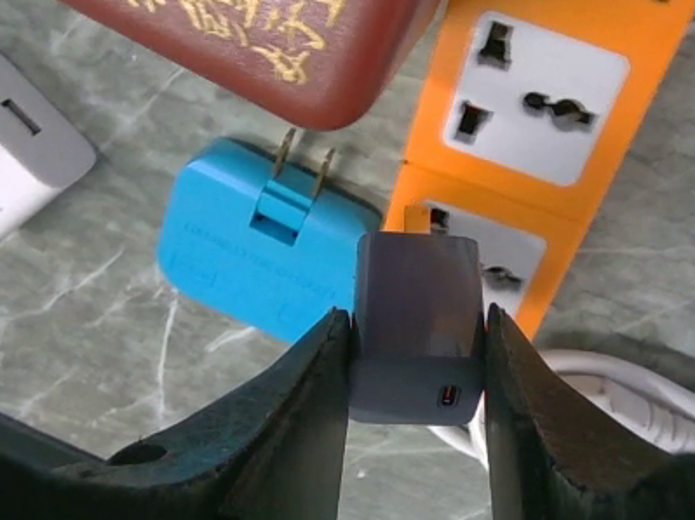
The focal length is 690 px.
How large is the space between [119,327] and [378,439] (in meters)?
0.216

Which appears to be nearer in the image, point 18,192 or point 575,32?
point 575,32

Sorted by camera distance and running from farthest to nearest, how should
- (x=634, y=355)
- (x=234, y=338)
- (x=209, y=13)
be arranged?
(x=234, y=338), (x=634, y=355), (x=209, y=13)

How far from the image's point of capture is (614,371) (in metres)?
0.207

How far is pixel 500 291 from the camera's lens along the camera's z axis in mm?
179

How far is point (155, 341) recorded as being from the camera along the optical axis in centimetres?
28.0

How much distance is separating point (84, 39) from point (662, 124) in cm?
16.6

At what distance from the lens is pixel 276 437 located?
85mm

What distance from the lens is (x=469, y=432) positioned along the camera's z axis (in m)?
0.081

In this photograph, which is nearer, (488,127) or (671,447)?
(488,127)

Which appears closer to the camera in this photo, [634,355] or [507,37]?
[507,37]

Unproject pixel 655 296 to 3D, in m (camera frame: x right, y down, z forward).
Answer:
(0.096, 0.012, 0.203)

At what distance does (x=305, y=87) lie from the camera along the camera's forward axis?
0.320ft

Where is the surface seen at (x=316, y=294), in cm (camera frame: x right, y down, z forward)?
(-0.9, 1.1, 21.9)

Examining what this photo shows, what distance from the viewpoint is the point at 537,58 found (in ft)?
0.464

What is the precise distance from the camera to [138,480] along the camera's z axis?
0.117 feet

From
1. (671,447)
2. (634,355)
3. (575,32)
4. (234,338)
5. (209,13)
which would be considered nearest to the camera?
(209,13)

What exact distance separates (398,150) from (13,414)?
0.786 feet

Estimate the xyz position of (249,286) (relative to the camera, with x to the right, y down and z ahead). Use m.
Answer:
(-0.030, 0.008, 0.225)

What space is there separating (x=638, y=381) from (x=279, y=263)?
0.118 metres

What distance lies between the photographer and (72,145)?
22.4cm

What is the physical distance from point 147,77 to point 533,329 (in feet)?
0.440

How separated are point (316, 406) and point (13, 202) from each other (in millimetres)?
161
